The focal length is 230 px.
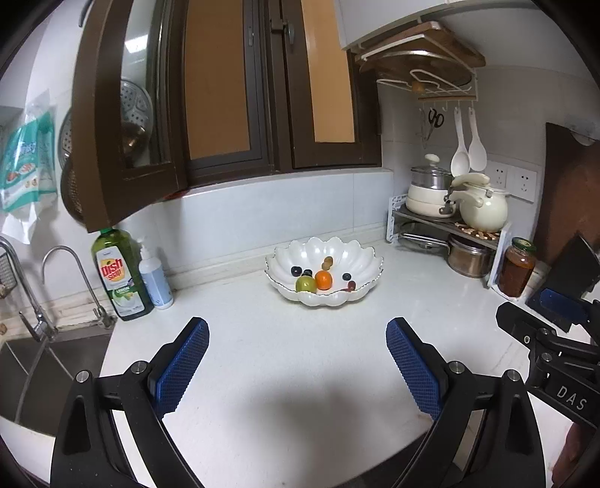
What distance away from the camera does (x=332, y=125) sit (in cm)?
68.3

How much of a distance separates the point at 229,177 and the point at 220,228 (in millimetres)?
175

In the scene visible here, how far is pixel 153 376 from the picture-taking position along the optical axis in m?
0.07

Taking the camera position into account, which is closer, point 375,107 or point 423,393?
point 423,393

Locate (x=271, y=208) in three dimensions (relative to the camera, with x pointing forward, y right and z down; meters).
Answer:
(0.626, -0.072, -0.129)

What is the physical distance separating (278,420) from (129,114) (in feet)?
2.25

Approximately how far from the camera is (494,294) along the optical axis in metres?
0.44

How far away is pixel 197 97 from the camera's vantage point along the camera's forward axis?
1.794 feet

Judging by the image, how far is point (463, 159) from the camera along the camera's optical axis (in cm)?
51.2

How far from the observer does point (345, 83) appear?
2.086ft

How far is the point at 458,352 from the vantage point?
0.32 metres

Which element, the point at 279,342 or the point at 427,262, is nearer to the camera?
the point at 279,342

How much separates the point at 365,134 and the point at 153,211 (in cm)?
71.8

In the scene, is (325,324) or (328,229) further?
(328,229)

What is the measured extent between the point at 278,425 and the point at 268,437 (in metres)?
0.02

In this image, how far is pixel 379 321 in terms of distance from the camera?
43.6 centimetres

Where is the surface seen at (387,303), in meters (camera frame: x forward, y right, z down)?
(0.486, 0.204, 0.110)

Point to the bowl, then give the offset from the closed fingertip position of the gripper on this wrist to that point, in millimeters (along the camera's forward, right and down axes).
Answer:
(360, 255), offset (474, 170, -33)
